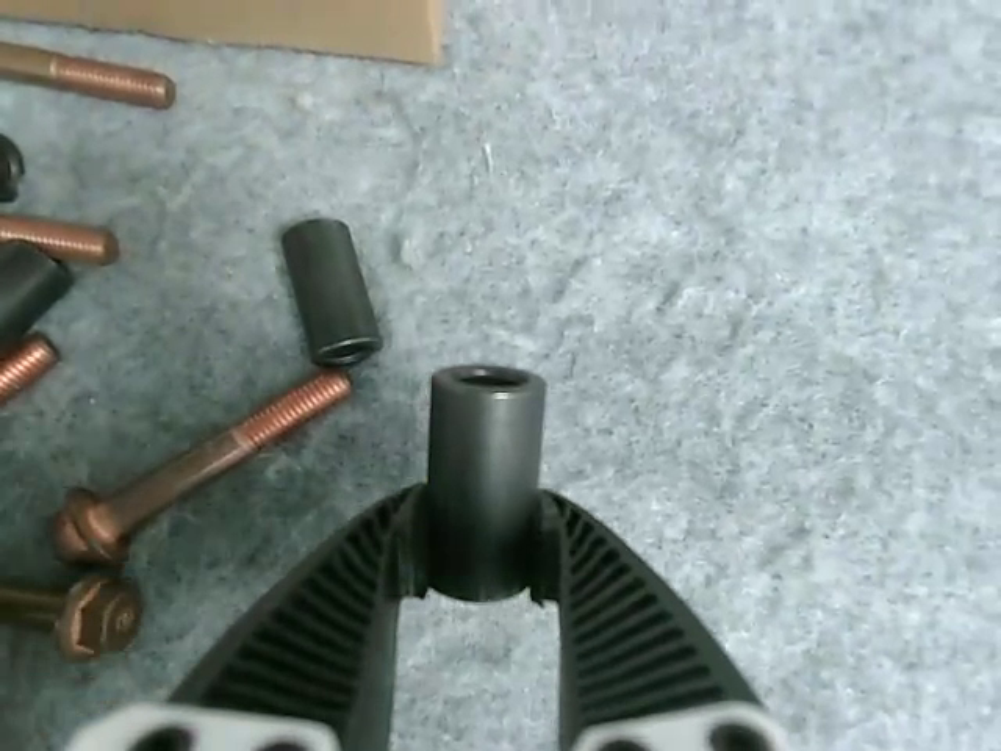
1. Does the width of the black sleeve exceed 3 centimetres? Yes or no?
No.
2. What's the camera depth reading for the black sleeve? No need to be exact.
11 centimetres.
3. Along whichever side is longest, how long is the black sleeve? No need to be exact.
4 centimetres.
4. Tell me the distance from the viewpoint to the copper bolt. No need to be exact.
17 centimetres.
